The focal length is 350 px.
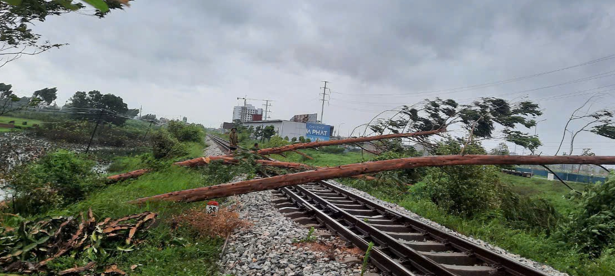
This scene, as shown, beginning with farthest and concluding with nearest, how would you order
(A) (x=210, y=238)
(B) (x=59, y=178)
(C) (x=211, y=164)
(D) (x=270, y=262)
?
(C) (x=211, y=164) → (B) (x=59, y=178) → (A) (x=210, y=238) → (D) (x=270, y=262)

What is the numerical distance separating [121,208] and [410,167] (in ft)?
17.6

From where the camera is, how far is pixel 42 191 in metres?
6.31

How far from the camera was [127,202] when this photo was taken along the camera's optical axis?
6.40 meters

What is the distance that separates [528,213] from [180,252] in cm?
865

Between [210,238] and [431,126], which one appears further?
[431,126]

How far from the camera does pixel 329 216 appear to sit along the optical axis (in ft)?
24.4

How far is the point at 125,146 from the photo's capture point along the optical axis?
697 inches

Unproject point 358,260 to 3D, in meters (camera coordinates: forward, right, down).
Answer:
(5.01, 0.75, 1.79)

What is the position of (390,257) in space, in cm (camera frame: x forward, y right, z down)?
(510, 123, 178)

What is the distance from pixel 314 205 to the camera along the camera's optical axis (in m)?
8.47

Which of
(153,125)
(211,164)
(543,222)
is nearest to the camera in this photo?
(543,222)

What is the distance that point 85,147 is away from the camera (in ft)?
46.6

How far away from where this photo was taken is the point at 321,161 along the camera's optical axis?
22783 millimetres

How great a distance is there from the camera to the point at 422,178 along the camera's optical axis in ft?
43.9

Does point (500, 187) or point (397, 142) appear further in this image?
point (397, 142)

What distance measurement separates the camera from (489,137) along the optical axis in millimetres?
8040

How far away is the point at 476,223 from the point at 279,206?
4516mm

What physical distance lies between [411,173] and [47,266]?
481 inches

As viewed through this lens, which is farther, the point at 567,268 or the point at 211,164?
the point at 211,164

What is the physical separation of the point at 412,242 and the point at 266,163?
7.71 meters

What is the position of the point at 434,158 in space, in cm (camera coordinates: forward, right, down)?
(679, 252, 41)

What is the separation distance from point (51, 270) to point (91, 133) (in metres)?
12.6
